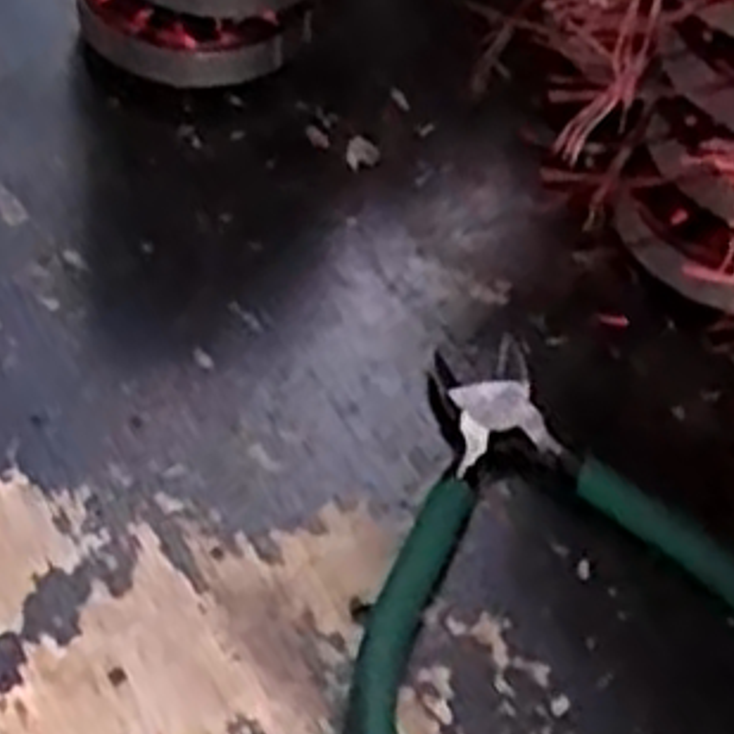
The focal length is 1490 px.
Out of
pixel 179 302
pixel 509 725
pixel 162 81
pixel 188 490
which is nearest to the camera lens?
pixel 509 725

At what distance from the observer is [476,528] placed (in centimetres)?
42.1

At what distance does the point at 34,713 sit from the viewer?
378 millimetres

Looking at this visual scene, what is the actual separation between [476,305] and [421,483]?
0.253 ft

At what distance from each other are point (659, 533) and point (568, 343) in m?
0.072

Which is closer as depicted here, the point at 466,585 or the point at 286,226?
the point at 466,585

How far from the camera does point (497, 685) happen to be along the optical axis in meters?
0.392

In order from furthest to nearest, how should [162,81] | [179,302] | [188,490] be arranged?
[162,81]
[179,302]
[188,490]

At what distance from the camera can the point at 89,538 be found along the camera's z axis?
1.350ft

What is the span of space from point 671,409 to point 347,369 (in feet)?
0.323

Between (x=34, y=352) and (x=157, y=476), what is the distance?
0.202 feet

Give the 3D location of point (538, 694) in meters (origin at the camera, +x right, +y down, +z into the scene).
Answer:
(0.044, 0.084, 0.393)

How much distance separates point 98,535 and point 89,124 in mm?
174

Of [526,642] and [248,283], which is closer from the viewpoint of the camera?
[526,642]

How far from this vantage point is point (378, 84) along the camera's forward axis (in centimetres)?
55.3

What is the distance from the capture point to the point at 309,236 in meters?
0.499

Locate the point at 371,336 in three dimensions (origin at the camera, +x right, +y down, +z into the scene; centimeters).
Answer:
(0.1, -1.0, 46.9)

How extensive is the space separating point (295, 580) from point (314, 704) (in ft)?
0.120

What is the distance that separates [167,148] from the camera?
20.38 inches

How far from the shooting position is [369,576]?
0.411m

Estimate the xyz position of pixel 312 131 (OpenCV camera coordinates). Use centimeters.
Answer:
(-1.9, -8.3, 52.4)

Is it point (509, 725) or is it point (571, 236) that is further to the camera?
point (571, 236)

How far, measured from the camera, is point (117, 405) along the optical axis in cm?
44.4
